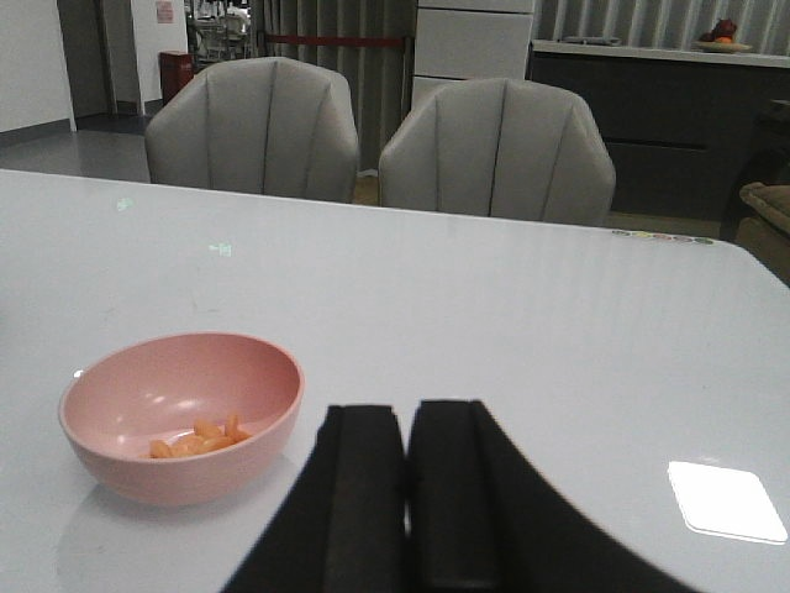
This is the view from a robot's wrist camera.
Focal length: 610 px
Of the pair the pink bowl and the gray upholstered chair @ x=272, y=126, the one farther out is the gray upholstered chair.
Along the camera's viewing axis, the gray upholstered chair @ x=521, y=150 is one hundred twenty-six centimetres out.
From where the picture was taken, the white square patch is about thirty-eight centimetres away.
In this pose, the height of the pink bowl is six centimetres.
